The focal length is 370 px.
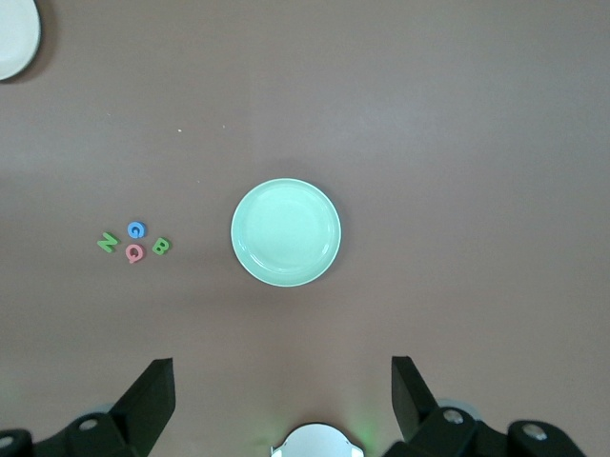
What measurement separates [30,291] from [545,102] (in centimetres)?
103.9

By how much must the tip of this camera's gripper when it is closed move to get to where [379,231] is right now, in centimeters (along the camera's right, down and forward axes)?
(14.6, -5.6, 52.6)

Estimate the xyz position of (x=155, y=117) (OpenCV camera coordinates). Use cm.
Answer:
(-27.8, -20.7, 67.3)

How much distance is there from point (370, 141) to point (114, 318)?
0.606 metres

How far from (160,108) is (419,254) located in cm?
55.1

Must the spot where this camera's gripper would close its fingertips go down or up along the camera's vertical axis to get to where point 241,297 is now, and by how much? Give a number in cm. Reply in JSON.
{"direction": "down", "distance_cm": 7.2}

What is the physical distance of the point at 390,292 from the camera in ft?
2.314

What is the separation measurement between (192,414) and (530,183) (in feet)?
2.631

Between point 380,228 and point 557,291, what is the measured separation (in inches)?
14.11

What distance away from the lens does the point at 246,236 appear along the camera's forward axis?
0.689m

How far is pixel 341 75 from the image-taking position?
25.66 inches

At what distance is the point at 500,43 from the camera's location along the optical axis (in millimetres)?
635

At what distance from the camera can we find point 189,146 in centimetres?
67.8

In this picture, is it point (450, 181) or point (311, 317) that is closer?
point (450, 181)

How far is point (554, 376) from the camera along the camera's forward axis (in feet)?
2.358

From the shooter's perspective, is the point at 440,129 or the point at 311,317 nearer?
the point at 440,129

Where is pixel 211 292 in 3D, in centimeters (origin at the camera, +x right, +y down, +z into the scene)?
(-18.7, 12.2, 71.8)

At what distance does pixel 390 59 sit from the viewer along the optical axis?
645 mm

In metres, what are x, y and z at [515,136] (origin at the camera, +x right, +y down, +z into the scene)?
(0.373, -0.168, 0.656)

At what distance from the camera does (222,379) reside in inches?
29.25

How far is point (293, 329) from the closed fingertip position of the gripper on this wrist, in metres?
0.575

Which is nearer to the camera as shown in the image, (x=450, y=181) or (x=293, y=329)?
(x=450, y=181)

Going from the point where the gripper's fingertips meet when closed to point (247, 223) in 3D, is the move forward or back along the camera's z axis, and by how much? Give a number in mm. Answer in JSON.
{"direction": "forward", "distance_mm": 523}

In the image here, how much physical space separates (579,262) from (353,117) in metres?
0.502

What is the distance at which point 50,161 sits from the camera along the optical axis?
0.692m
